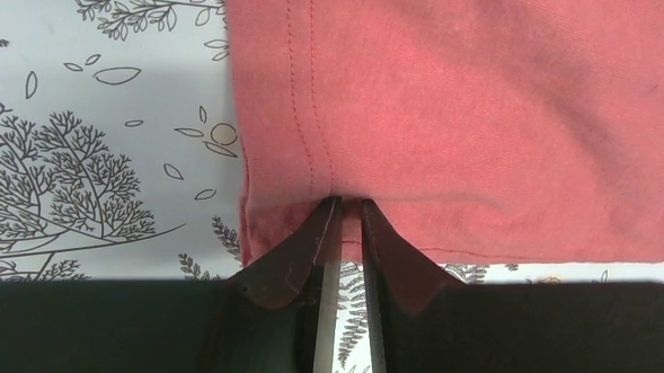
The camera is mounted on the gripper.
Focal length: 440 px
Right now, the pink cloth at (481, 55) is 7 cm from the gripper tips.
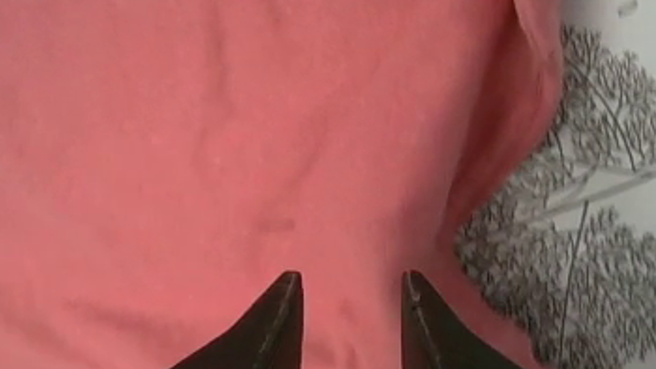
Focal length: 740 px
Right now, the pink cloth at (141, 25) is 13 cm from the gripper tips.
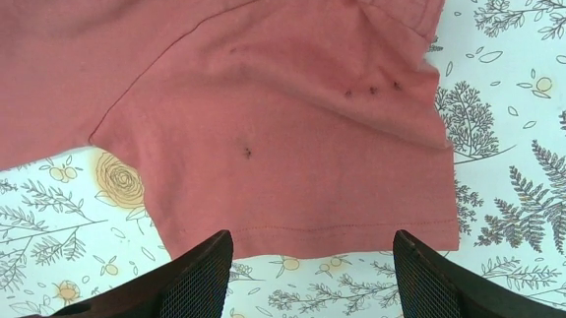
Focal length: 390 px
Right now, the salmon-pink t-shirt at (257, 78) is 11 cm from the gripper tips.
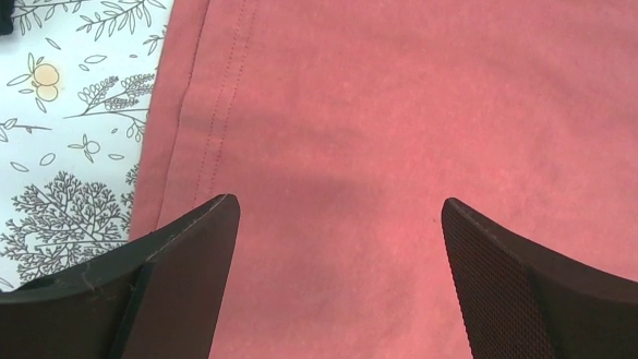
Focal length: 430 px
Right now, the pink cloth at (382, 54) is 9 cm from the gripper tips.
